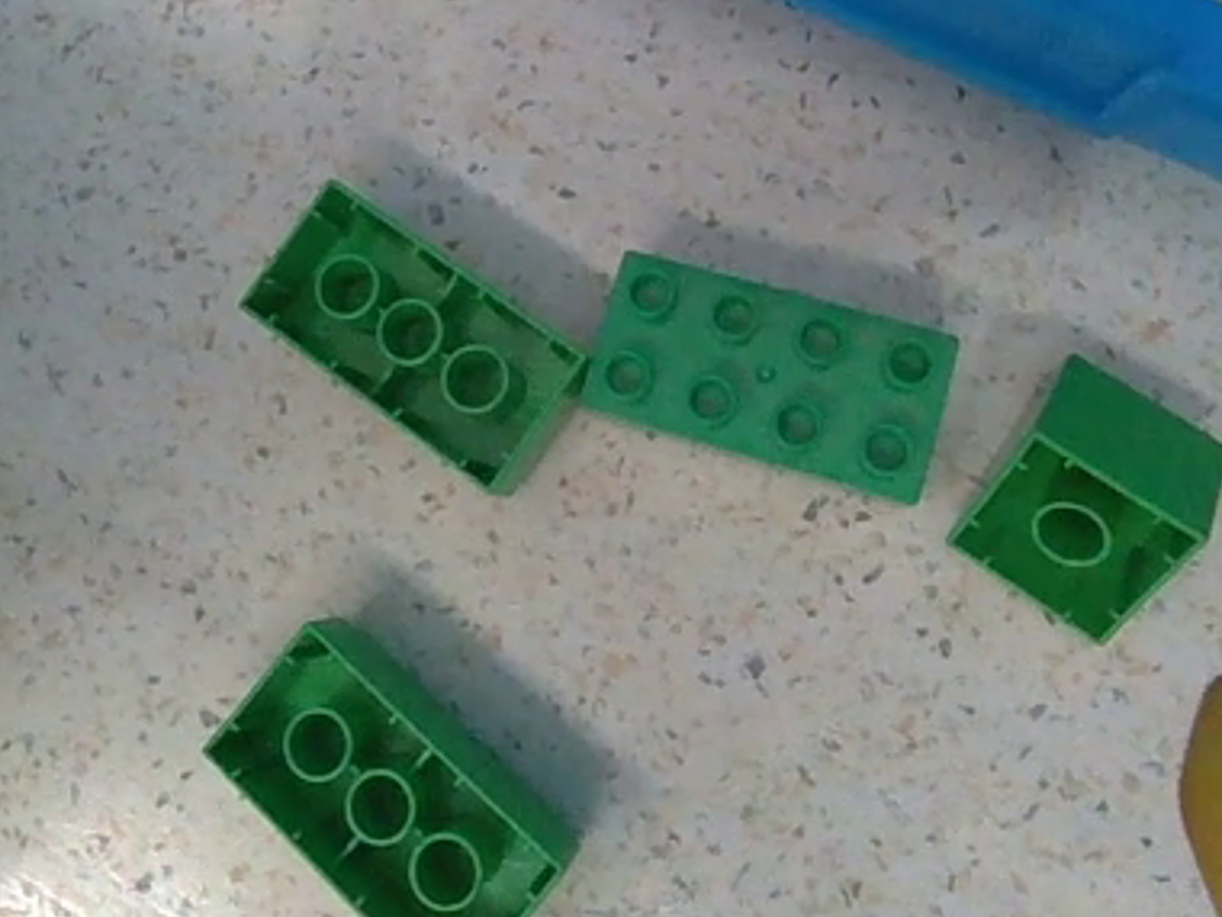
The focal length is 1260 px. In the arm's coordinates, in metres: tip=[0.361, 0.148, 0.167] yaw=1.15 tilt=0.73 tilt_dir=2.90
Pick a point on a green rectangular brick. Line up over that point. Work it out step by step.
Green rectangular brick: pixel (786, 378)
Spot straight below the gripper: (684, 656)
Offset right in the image: about 0.022 m
Offset up in the image: about 0.049 m
Image right, in the arm's axes = (cos(yaw), sin(yaw)) = (cos(1.15), sin(1.15)) = (0.408, 0.913)
Image up, in the arm's axes = (-sin(yaw), cos(yaw)) = (-0.913, 0.408)
Move = offset right * image right + offset up * image up = 0.022 * (0.408, 0.913) + 0.049 * (-0.913, 0.408) = (-0.036, 0.040) m
Goal = tip + move = (0.361, 0.148) + (-0.036, 0.040) = (0.325, 0.188) m
Distance to move = sqrt((-0.036)^2 + 0.040^2) = 0.054 m
Lined up to begin with (within 0.02 m)? 0.054 >= 0.02, so no
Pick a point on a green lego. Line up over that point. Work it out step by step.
Green lego: pixel (400, 809)
Spot straight below the gripper: (684, 656)
Offset right in the image: about -0.052 m
Offset up in the image: about -0.026 m
Image right, in the arm's axes = (cos(yaw), sin(yaw)) = (cos(1.15), sin(1.15)) = (0.408, 0.913)
Image up, in the arm's axes = (-sin(yaw), cos(yaw)) = (-0.913, 0.408)
Move = offset right * image right + offset up * image up = -0.052 * (0.408, 0.913) + (-0.026) * (-0.913, 0.408) = (0.003, -0.058) m
Goal = tip + move = (0.361, 0.148) + (0.003, -0.058) = (0.364, 0.090) m
Distance to move = sqrt(0.003^2 + (-0.058)^2) = 0.058 m
Lined up to begin with (within 0.02 m)? 0.058 >= 0.02, so no
